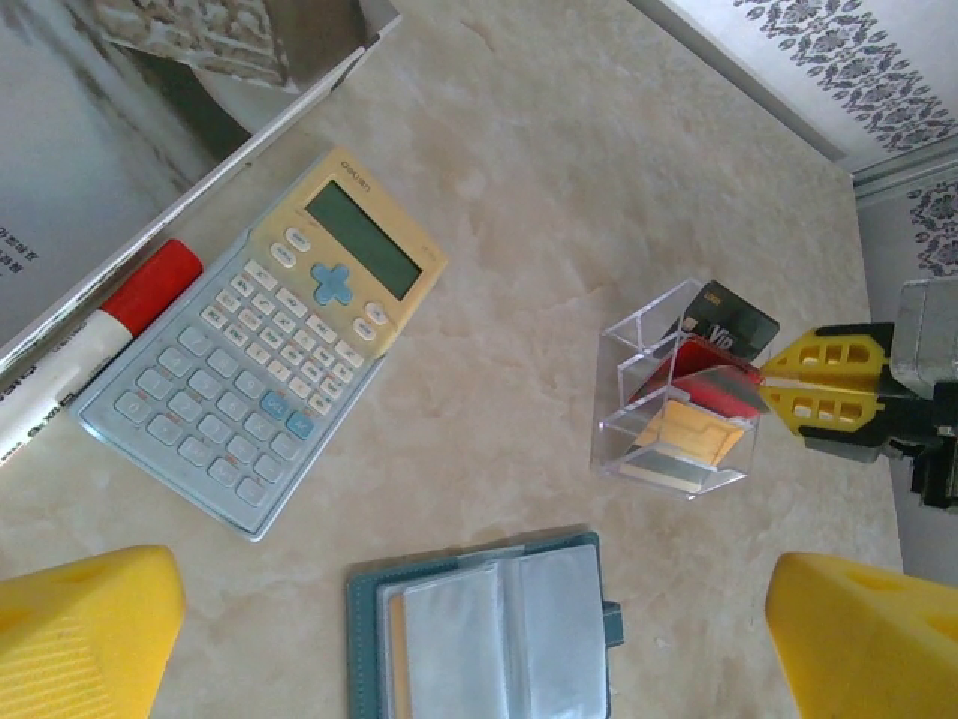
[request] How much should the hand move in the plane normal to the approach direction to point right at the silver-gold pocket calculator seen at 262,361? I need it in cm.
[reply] left: 8.3 and down: 2.9
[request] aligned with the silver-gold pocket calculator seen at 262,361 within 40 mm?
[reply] no
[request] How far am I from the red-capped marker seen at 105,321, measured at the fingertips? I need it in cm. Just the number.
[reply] 17.6
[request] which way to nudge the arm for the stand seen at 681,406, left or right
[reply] right
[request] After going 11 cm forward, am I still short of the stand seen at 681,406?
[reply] yes
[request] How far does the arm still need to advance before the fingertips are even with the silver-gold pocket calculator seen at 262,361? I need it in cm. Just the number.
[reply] 13.9
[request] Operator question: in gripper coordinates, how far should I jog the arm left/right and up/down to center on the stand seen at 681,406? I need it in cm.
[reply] right: 12.4 and down: 10.5
